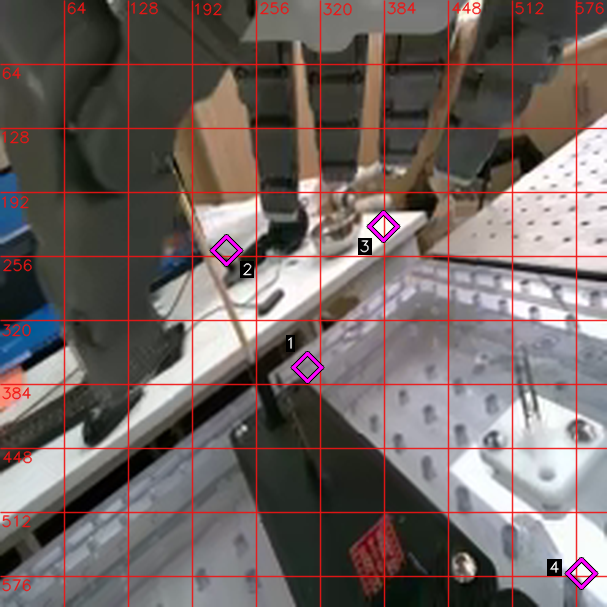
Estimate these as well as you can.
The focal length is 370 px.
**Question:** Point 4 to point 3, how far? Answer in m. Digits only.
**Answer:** 0.687

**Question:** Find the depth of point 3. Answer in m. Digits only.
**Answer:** 0.786

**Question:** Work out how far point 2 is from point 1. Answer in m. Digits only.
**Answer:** 0.743

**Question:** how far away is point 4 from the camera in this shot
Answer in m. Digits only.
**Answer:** 0.130

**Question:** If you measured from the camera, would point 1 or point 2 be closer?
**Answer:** point 1

